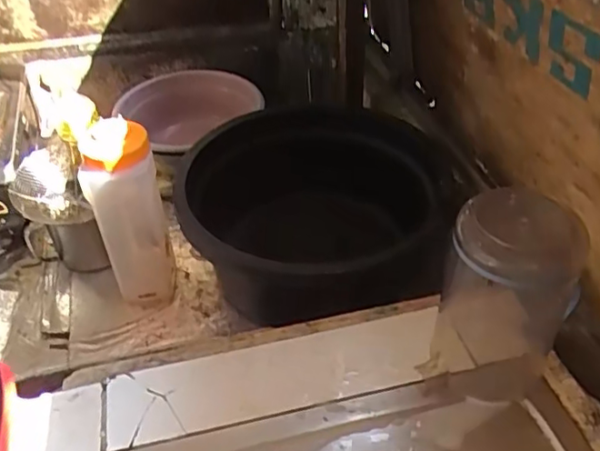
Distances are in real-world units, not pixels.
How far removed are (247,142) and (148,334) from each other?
45.5 centimetres

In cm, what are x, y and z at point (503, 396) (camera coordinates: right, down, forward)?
(21.5, 18.1, 61.6)

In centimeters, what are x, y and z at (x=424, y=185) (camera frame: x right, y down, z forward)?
(21.8, -7.0, 102.5)

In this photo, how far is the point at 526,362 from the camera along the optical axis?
2.103 ft

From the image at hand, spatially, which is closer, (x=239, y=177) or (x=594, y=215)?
(x=594, y=215)

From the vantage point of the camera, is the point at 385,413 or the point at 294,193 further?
the point at 294,193

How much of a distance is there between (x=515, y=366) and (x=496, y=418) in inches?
2.71

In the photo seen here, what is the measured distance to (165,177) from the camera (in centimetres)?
123.7

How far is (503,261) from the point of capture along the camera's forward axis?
1.634 ft

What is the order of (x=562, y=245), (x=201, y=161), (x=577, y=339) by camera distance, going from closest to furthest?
(x=562, y=245) → (x=577, y=339) → (x=201, y=161)

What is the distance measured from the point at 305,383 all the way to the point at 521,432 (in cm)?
22.5

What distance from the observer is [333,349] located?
2.223ft

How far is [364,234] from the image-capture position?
45.11 inches

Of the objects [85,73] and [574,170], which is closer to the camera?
[574,170]

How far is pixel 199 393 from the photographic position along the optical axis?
631 millimetres

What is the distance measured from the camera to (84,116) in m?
1.124

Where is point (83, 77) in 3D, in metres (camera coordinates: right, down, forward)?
(-0.524, -0.357, 1.407)

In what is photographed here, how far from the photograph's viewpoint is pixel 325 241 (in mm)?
1242

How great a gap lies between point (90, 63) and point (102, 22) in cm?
12.9

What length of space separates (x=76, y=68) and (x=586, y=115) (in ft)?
3.987

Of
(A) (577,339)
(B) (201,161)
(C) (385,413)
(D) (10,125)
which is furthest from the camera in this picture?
(B) (201,161)

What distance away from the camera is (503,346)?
67.2 centimetres

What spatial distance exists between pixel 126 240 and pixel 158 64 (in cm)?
63.4
